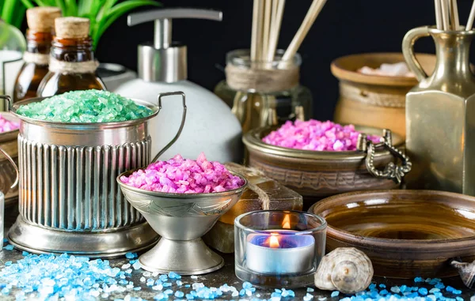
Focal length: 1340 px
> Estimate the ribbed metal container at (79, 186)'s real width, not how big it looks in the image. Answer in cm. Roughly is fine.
8 cm
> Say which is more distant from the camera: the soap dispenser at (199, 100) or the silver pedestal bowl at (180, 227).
The soap dispenser
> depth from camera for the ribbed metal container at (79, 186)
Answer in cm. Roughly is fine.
83 cm
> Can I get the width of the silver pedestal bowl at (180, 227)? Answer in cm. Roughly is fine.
8 cm
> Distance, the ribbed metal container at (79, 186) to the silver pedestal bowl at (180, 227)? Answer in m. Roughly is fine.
0.07 m
